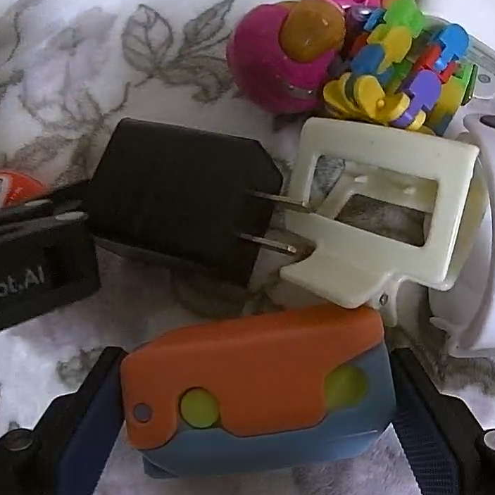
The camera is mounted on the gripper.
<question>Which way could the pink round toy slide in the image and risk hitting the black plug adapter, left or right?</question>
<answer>Left</answer>
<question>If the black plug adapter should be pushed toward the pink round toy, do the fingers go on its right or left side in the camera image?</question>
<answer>Left</answer>
